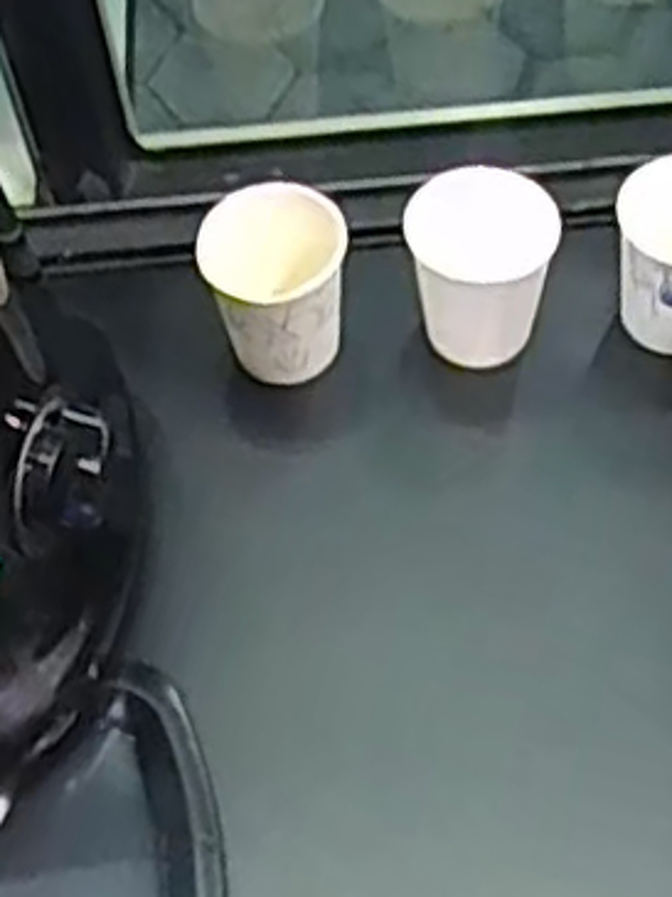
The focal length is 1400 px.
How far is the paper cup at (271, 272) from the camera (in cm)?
67.5
